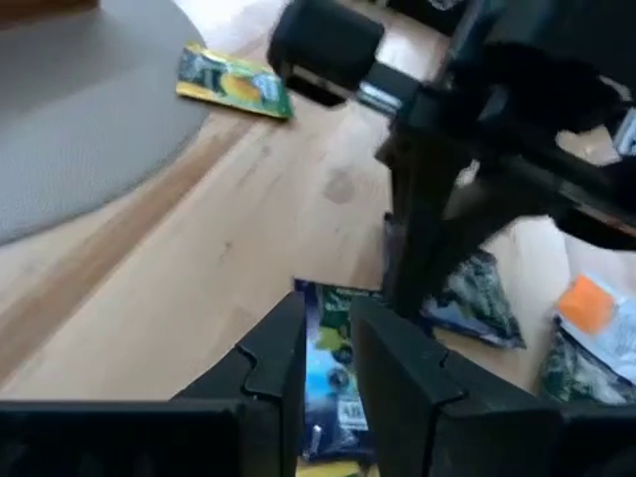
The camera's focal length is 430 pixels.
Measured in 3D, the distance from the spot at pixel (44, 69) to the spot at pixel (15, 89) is one inch.
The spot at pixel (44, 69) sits nine inches from the camera.
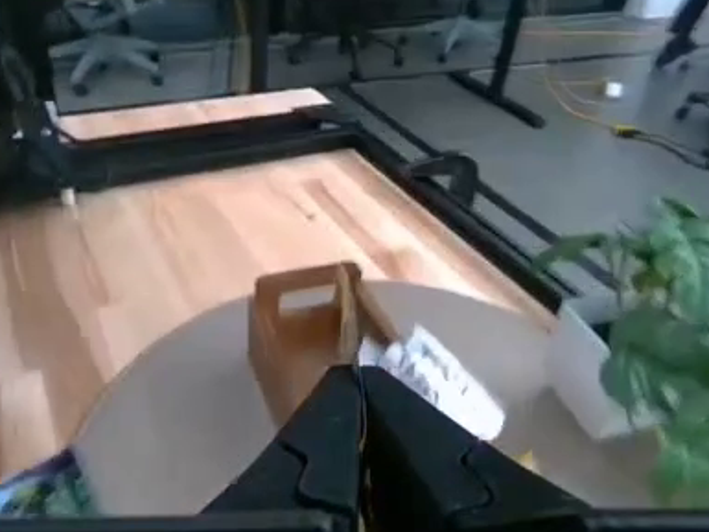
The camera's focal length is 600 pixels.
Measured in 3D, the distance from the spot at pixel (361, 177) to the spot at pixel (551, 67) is one hundred forty-six inches.
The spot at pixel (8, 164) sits twenty-one inches from the camera.
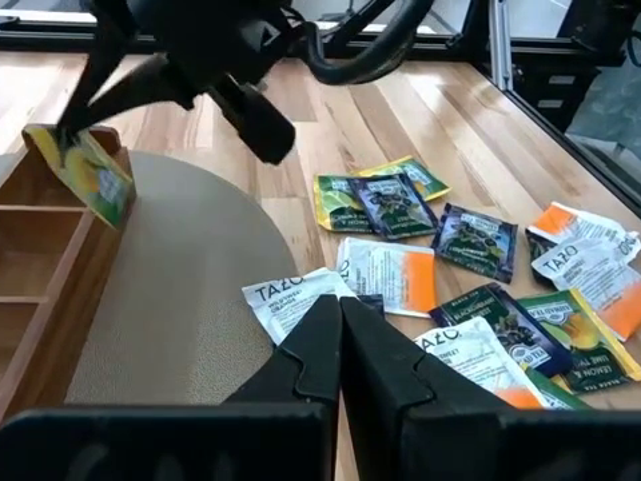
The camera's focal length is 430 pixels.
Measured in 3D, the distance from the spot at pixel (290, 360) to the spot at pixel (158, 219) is twelve inches.
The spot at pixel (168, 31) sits eight inches from the camera.
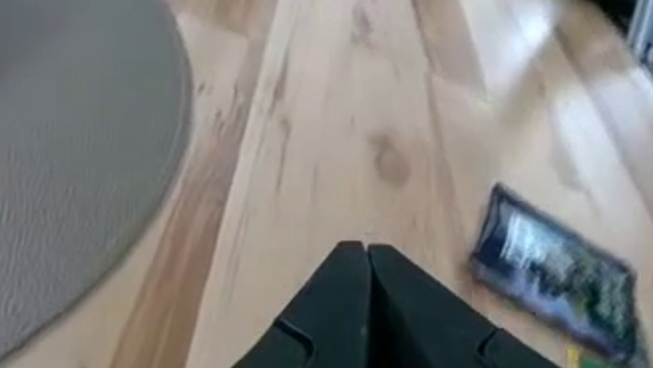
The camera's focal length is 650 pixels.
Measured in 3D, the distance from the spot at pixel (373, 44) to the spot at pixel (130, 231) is eight inches.
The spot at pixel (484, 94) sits fifteen inches from the camera.
